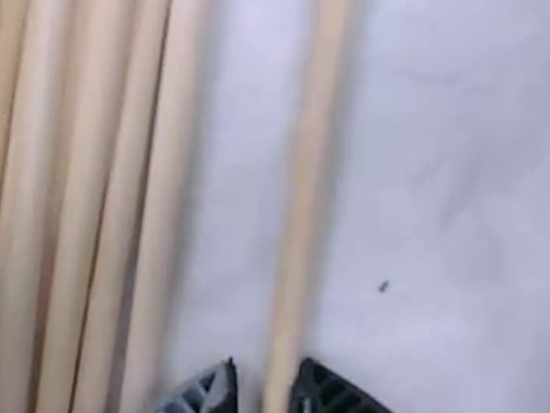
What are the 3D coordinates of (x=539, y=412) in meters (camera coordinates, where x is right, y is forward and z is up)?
(0.048, 0.126, -0.037)

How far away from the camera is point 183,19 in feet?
0.388

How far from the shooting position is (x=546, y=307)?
0.398ft

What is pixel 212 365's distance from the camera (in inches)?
5.51

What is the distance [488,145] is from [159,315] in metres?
0.071

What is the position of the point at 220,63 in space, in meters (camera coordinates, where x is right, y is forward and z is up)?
(-0.009, 0.120, 0.024)

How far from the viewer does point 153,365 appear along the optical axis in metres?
0.144

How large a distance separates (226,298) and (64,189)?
3.8cm

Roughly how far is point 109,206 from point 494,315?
74 millimetres

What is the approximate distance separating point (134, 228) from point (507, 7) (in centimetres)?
7.7

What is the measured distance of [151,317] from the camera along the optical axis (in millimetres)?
140

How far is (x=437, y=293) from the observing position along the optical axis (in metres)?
0.123

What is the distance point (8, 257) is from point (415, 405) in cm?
8.3

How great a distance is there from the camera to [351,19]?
0.116 metres

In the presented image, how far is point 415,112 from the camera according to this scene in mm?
117

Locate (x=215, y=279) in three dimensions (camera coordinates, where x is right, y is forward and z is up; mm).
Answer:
(-12, 139, -15)

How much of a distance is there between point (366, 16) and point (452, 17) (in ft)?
0.044

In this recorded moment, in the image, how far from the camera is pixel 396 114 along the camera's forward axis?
0.118 m
